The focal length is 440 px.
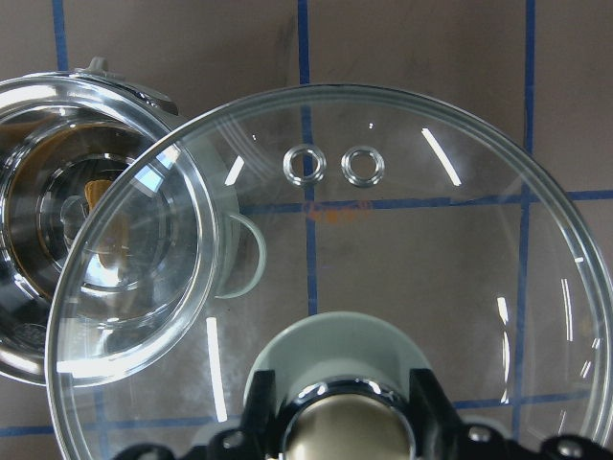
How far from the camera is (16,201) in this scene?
0.412 m

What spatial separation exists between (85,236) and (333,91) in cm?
12.3

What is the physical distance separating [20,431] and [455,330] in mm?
503

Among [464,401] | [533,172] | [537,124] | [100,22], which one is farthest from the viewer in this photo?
[464,401]

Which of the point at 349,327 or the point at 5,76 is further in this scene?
the point at 5,76

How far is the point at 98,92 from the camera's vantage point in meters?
0.321

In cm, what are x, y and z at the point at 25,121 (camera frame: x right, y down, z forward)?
(-23.2, -8.6, 35.6)

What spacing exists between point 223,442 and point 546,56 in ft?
1.647

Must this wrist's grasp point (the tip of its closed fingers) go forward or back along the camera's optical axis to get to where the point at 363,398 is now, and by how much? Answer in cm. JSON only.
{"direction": "back", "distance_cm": 2.9}

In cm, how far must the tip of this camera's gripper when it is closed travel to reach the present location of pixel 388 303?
33.9

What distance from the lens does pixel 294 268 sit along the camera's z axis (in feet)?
1.525

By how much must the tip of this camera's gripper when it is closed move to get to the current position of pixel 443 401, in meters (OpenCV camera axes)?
(0.028, -0.009, -0.030)

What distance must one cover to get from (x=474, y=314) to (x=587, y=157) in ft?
0.693

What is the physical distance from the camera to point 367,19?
450 mm

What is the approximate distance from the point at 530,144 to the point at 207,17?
362 mm

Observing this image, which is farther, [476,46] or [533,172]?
[476,46]

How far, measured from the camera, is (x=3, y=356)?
35.5 centimetres

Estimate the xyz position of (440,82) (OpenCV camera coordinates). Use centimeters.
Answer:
(13.3, -15.1, 46.2)

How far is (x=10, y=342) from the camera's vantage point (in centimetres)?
36.9

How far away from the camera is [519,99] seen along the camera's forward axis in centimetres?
46.9

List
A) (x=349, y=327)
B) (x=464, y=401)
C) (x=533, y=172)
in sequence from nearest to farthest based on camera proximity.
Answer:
(x=349, y=327), (x=533, y=172), (x=464, y=401)

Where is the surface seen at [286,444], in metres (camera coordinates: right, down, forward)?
(-0.007, 0.064, 0.129)

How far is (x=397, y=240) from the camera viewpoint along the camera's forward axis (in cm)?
47.6

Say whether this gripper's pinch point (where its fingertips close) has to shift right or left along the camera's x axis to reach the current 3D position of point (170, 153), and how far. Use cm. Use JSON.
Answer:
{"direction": "left", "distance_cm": 7.4}

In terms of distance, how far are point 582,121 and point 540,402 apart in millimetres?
314

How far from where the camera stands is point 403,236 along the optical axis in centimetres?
47.6
